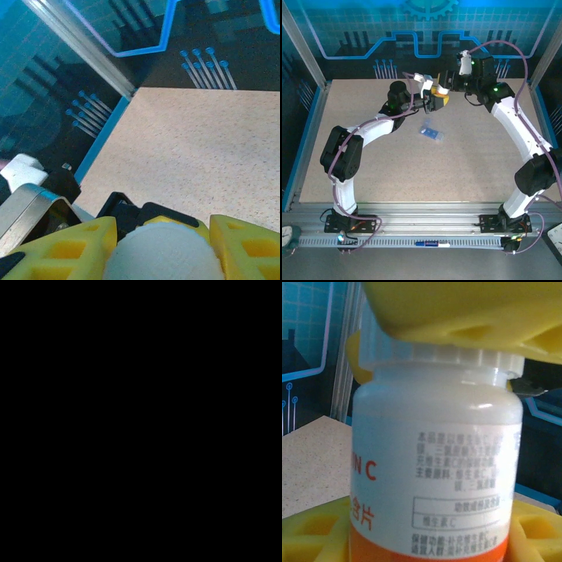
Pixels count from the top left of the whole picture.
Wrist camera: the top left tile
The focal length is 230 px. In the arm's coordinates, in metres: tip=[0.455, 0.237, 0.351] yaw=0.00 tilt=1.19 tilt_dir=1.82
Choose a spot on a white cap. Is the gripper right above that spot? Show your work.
White cap: at (159, 259)
Going straight down, the gripper lands at: (162, 226)
Gap right in the image ≈ 0.005 m
Gap up in the image ≈ -0.014 m
Image right, in the arm's axes = (cos(yaw), sin(yaw)) = (cos(0.00), sin(0.00)) = (1.000, 0.000)
Image up, in the arm's axes = (-sin(yaw), cos(yaw)) = (0.000, 1.000)
Move = gap right × image right + gap up × image up = 0.005 × (1.000, 0.000) + (-0.014) × (0.000, 1.000) = (0.005, -0.014) m
New position = tip + move = (0.455, 0.237) + (0.005, -0.014) = (0.460, 0.223) m
Distance to move = √(0.005² + (-0.014)²) = 0.015 m
Lined up (within 0.02 m)? 0.015 < 0.02, so yes
